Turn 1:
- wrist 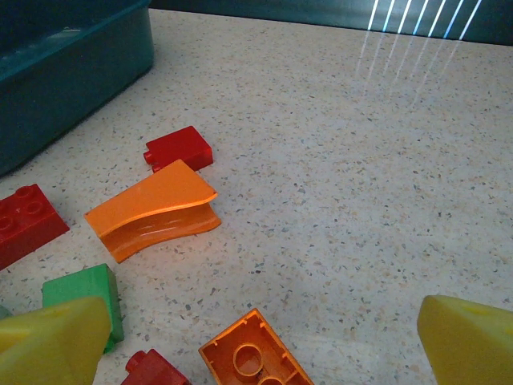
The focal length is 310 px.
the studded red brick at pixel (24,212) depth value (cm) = 18.3
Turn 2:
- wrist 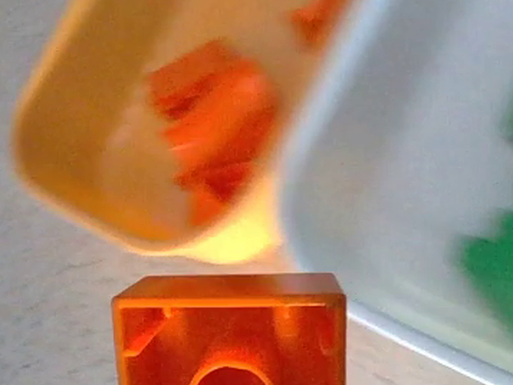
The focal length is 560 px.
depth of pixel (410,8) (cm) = 25.1
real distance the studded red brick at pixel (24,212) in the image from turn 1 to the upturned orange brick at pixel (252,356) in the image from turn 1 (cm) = 15.6
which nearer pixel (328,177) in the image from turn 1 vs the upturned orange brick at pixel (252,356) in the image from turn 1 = upturned orange brick at pixel (252,356) in the image from turn 1
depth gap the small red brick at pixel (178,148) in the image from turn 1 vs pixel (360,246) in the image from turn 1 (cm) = 3.0
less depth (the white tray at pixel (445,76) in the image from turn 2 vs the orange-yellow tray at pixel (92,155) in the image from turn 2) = white tray
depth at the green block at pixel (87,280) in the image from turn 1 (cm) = 16.1
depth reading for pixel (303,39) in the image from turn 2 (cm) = 29.9
